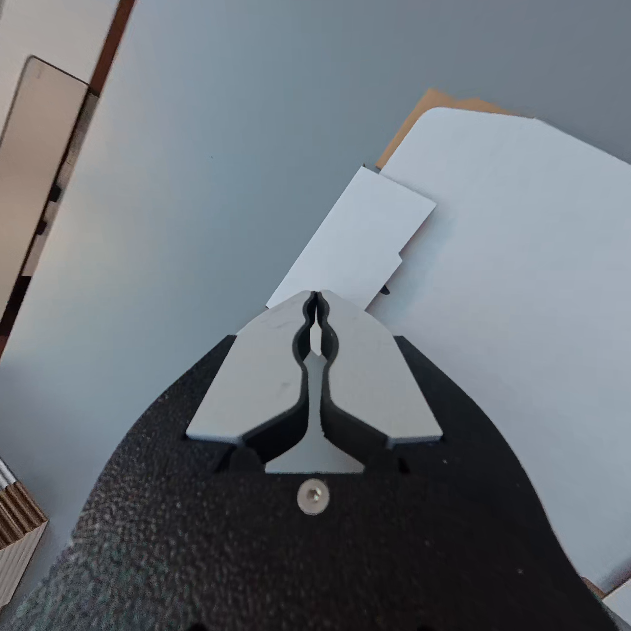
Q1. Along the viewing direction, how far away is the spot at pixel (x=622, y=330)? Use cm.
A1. 12 centimetres.

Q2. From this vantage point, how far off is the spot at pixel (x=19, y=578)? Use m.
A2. The depth is 0.24 metres.

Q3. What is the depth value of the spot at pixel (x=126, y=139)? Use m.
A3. 0.21 metres.

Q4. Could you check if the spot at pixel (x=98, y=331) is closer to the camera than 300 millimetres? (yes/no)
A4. yes

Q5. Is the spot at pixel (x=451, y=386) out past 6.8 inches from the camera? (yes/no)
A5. no

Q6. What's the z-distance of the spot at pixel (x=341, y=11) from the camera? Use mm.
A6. Close to 159 millimetres.

